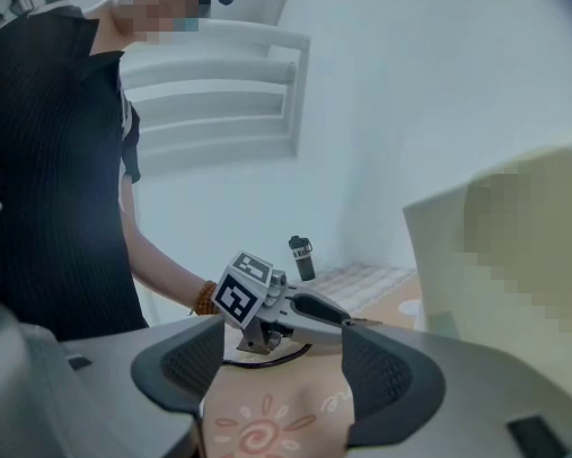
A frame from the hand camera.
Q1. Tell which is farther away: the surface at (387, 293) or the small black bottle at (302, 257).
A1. the small black bottle at (302, 257)

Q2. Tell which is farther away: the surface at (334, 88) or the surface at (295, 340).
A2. the surface at (334, 88)

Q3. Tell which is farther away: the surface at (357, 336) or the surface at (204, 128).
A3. the surface at (204, 128)

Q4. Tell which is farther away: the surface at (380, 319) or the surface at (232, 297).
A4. the surface at (380, 319)

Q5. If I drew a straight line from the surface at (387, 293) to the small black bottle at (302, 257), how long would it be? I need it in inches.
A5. 17.2 inches

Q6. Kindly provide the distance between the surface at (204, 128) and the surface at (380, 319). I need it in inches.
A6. 48.7 inches

